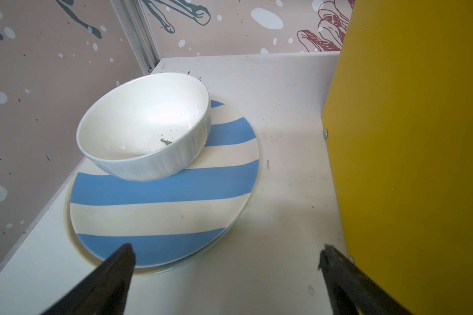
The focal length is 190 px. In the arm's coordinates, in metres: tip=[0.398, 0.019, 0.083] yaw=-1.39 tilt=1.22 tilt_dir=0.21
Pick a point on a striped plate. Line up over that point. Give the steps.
Striped plate: at (168, 215)
Spot straight below the gripper: (239, 283)
Error right in the picture: about -0.062 m
Error up in the picture: about 0.049 m
Picture right, in the arm's axes = (cos(yaw), sin(yaw)) = (cos(-1.39), sin(-1.39)) = (0.180, -0.984)
Picture up, in the arm's axes = (-sin(yaw), cos(yaw)) = (0.984, 0.180)
Move = error right * picture right + error up * picture up = -0.062 * (0.180, -0.984) + 0.049 * (0.984, 0.180) = (0.037, 0.070) m
Goal = tip + move = (0.398, 0.019) + (0.037, 0.070) = (0.435, 0.089) m
Length of the move = sqrt(0.037^2 + 0.070^2) = 0.079 m
Lined up before the move (within 0.02 m)? 0.079 >= 0.02, so no
